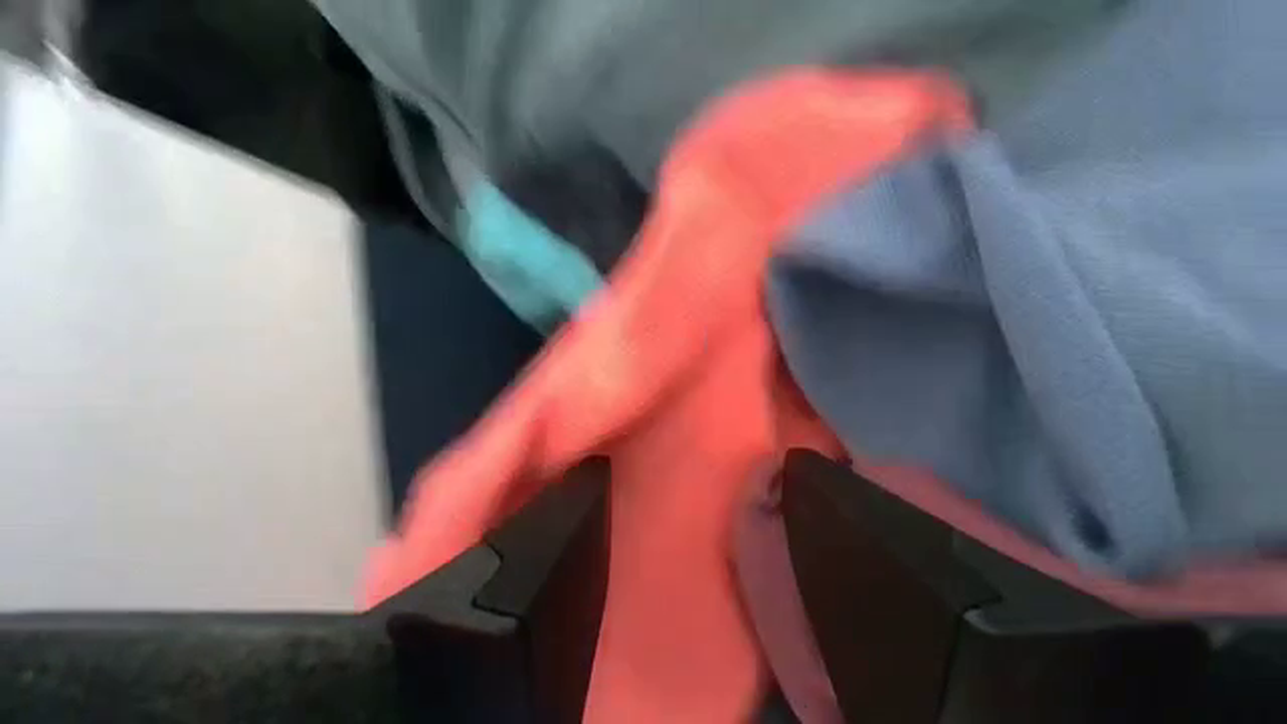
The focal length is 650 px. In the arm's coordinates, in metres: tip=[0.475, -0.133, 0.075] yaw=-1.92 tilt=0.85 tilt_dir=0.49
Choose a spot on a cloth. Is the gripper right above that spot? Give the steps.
Cloth: pixel (654, 389)
Going straight down, the gripper lands at: (708, 482)
Error right in the image ≈ 0.003 m
Error up in the image ≈ 0.014 m
Image right, in the arm's axes = (cos(yaw), sin(yaw)) = (cos(-1.92), sin(-1.92)) = (-0.342, -0.940)
Image up, in the arm's axes = (-sin(yaw), cos(yaw)) = (0.940, -0.342)
Move = error right × image right + error up × image up = 0.003 × (-0.342, -0.940) + 0.014 × (0.940, -0.342) = (0.012, -0.008) m
New position = tip + move = (0.475, -0.133) + (0.012, -0.008) = (0.487, -0.141) m
Length of the move = √(0.012² + (-0.008)²) = 0.014 m
Lined up (within 0.02 m)? 0.014 < 0.02, so yes
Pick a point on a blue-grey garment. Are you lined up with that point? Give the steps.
Blue-grey garment: pixel (1030, 290)
Going straight down, the gripper lands at: (708, 482)
Error right in the image ≈ 0.050 m
Error up in the image ≈ 0.024 m
Image right, in the arm's axes = (cos(yaw), sin(yaw)) = (cos(-1.92), sin(-1.92)) = (-0.342, -0.940)
Image up, in the arm's axes = (-sin(yaw), cos(yaw)) = (0.940, -0.342)
Move = error right × image right + error up × image up = 0.050 × (-0.342, -0.940) + 0.024 × (0.940, -0.342) = (0.005, -0.055) m
New position = tip + move = (0.475, -0.133) + (0.005, -0.055) = (0.480, -0.188) m
Length of the move = √(0.005² + (-0.055)²) = 0.055 m
Lined up (within 0.02 m)? 0.055 ≥ 0.02, so no
